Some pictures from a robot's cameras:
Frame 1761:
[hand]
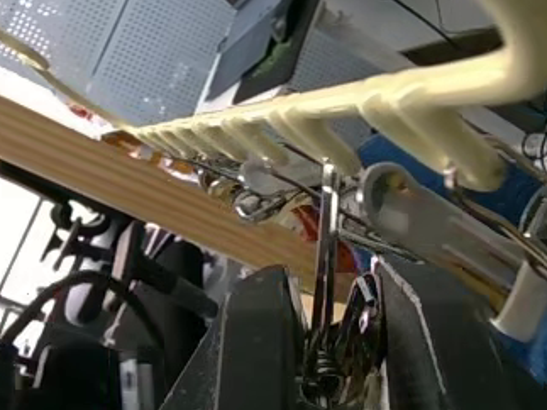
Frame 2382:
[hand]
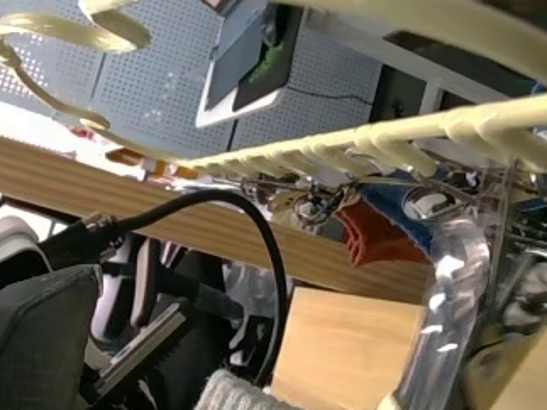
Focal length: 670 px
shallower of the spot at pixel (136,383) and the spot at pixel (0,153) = spot at pixel (136,383)
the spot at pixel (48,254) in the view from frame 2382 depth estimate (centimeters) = 23.6
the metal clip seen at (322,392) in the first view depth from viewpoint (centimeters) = 9.8
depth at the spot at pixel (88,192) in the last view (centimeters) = 54.0
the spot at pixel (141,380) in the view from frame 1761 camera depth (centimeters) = 23.0
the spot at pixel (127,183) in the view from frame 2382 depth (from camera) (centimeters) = 54.9
